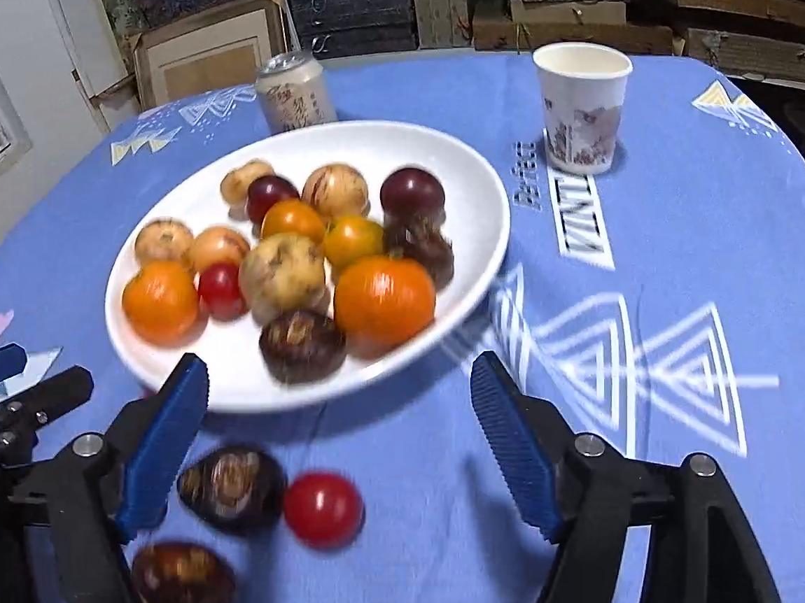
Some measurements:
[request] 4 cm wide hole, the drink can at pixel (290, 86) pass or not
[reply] no
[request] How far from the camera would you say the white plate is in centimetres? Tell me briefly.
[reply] 24 cm from the camera.
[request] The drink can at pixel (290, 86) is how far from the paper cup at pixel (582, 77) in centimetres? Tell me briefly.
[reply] Approximately 23 cm.
